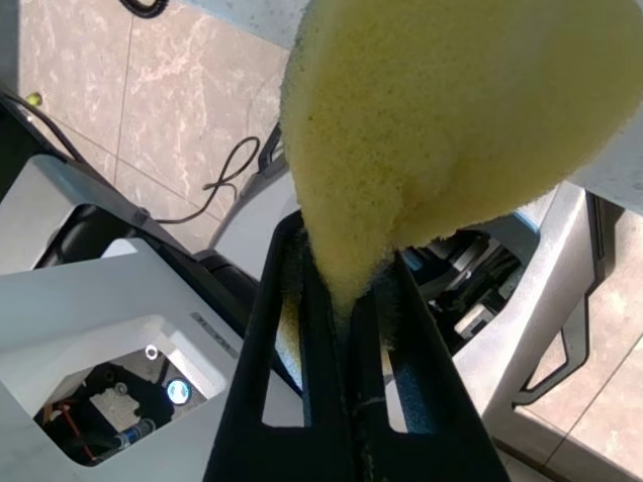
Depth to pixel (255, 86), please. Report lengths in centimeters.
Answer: Depth: 147 cm.
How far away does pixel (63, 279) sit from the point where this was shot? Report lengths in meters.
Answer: Estimated at 0.34 m.
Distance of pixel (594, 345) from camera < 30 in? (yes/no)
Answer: no
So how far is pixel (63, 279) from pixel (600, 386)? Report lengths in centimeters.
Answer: They're about 116 cm apart.
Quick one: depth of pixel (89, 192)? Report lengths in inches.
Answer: Around 18 in.
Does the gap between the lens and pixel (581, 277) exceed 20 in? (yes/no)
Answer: yes
